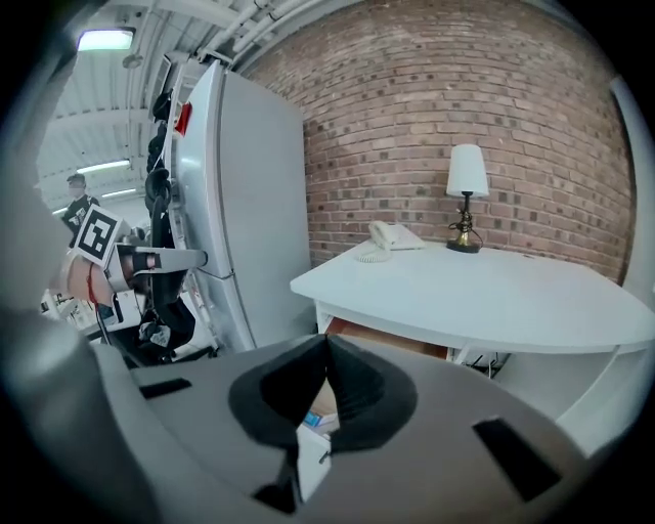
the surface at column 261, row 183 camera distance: 0.57 m
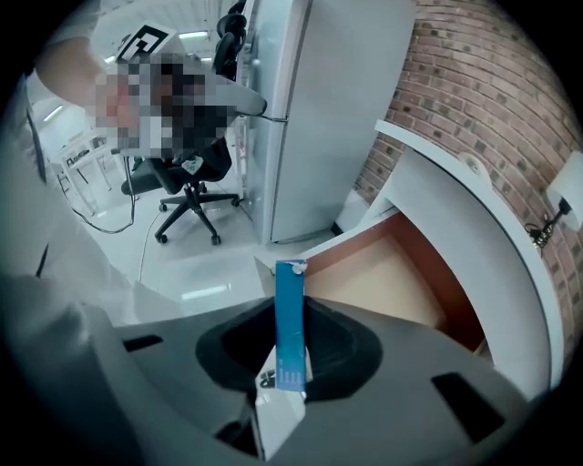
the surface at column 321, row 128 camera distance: 0.42 m
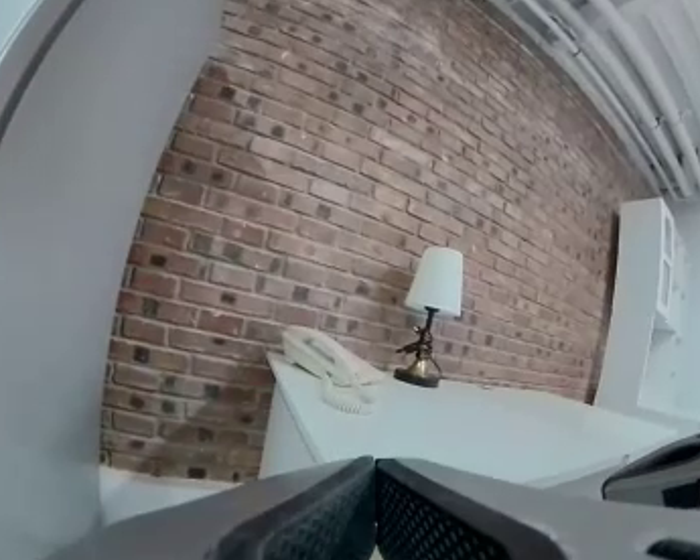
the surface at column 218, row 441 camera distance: 0.70 m
